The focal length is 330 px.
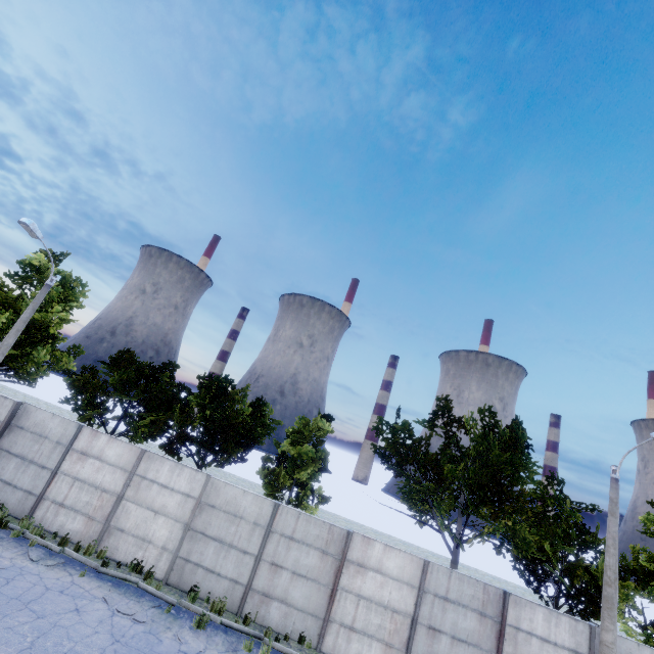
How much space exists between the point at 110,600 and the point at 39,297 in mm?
11921

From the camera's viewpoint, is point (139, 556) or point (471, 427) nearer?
point (139, 556)

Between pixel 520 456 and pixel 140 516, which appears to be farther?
pixel 520 456

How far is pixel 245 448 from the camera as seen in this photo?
68.0ft

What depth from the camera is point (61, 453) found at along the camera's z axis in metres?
13.1

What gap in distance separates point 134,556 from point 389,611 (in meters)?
9.36

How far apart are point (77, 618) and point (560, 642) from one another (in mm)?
15057

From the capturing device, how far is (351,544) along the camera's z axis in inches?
475

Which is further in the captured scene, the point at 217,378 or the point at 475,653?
the point at 217,378

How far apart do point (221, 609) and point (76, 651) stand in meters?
4.53

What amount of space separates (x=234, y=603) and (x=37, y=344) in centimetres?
1594

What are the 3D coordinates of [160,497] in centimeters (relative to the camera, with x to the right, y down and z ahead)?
(-639, 655, 1259)

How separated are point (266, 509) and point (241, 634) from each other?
3525 mm

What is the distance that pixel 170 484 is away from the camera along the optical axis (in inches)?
501

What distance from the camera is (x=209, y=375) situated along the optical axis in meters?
19.2

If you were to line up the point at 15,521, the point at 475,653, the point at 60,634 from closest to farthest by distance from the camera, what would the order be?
the point at 60,634 < the point at 475,653 < the point at 15,521

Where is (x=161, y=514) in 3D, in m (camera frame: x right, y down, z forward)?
(-6.25, 7.10, 12.38)

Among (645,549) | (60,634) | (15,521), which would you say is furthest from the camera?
(645,549)

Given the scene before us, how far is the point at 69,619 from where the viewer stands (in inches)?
338

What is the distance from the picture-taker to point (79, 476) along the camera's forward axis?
12.8 meters

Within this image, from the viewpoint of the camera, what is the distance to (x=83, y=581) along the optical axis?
10.2m

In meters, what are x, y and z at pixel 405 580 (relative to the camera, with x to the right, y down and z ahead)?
(2.79, 9.08, 11.69)

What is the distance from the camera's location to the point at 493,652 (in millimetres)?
11023
